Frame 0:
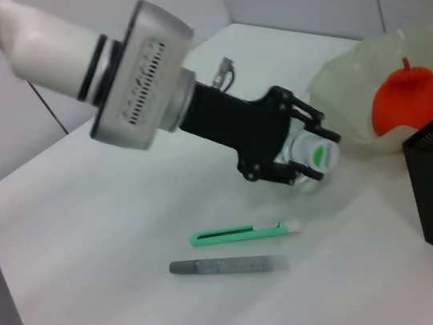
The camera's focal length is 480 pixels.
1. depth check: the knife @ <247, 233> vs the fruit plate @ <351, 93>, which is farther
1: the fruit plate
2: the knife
1
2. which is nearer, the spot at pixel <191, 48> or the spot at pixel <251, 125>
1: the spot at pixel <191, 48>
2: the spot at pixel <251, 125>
2
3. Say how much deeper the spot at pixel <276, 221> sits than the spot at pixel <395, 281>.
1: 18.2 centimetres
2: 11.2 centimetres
2
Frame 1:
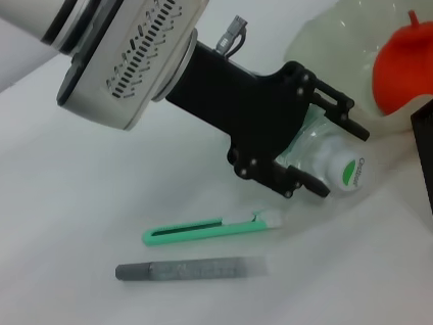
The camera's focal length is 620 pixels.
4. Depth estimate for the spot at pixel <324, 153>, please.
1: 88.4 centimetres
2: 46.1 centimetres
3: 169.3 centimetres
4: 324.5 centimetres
2
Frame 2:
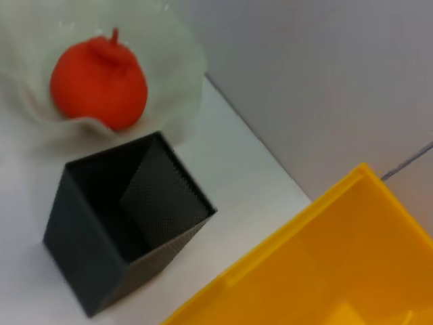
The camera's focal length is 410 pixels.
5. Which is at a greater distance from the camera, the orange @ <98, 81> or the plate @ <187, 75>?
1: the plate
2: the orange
1
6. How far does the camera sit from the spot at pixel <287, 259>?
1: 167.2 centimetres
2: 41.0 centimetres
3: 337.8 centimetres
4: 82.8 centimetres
2
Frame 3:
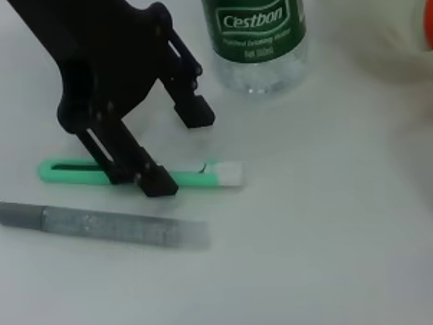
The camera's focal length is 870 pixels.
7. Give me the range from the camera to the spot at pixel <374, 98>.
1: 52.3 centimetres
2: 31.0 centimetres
1
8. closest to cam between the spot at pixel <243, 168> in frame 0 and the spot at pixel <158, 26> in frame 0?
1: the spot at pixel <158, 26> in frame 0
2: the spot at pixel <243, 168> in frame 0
1
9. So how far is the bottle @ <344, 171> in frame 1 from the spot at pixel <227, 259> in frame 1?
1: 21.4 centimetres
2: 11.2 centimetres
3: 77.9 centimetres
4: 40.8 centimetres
2
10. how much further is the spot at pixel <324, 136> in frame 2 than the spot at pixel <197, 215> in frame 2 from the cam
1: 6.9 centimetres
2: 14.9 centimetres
2
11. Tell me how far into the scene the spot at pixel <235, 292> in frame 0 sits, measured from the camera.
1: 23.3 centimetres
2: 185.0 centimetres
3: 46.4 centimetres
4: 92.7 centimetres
3
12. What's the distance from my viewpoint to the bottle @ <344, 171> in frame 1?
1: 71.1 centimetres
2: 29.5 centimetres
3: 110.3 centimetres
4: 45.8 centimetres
4
